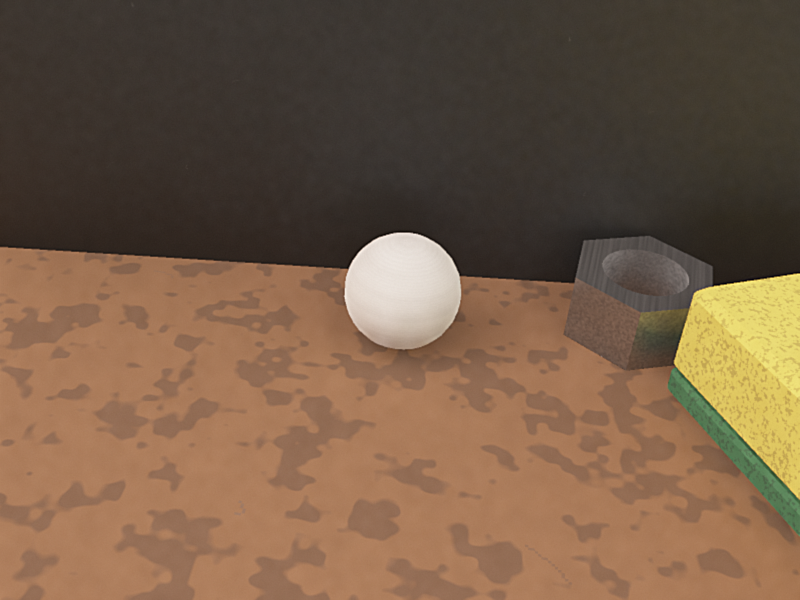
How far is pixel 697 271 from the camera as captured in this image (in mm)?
255

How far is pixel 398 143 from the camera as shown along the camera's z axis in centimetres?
25.3

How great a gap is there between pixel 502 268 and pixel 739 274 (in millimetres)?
63

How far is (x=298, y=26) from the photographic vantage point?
23.7 centimetres

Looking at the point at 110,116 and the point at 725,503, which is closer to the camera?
the point at 725,503

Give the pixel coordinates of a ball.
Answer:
(402, 291)

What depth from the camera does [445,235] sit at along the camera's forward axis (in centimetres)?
26.8

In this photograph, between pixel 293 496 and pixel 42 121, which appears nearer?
pixel 293 496

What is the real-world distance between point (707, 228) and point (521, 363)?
6.5 centimetres

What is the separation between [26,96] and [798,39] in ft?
0.59

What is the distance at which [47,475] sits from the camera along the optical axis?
0.20 meters

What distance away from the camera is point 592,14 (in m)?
0.24

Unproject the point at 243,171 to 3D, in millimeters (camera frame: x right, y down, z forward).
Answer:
(-39, -32, 257)

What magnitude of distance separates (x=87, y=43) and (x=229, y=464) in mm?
103

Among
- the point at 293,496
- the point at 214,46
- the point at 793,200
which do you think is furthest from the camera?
the point at 793,200

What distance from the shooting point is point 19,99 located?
0.24 metres

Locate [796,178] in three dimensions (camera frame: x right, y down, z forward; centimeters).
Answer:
(9.9, -3.0, 26.1)

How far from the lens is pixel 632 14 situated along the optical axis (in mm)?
237
